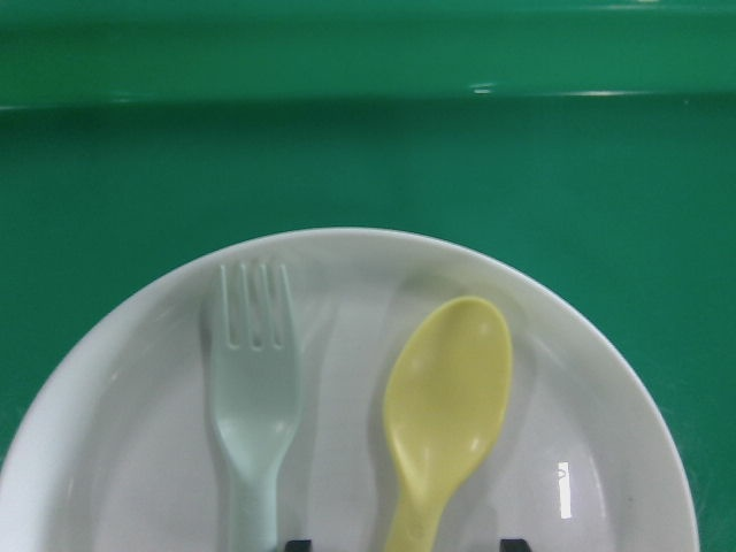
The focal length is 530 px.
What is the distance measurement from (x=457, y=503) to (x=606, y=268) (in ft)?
0.267

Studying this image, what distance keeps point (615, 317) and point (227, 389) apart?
114 mm

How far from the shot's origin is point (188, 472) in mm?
150

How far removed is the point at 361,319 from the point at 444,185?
0.046 metres

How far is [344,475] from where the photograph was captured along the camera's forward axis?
0.498ft

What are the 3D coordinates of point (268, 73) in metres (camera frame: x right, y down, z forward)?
(-0.027, -0.055, 0.144)

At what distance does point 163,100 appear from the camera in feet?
0.500

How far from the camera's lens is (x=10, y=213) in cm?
15.3

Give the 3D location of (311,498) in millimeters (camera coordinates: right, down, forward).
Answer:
(-16, 62, 151)

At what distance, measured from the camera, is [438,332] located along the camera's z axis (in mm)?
147

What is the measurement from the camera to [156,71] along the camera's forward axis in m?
0.142

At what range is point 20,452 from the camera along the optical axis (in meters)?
0.133

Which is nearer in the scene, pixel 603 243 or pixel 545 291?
pixel 545 291

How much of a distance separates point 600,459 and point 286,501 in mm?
90

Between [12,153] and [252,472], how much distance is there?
0.113 meters

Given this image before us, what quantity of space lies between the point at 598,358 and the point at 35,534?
6.10 inches

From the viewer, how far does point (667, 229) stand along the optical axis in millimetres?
159

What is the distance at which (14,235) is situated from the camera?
0.153 metres

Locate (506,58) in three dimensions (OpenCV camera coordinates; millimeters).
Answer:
(37, -59, 143)
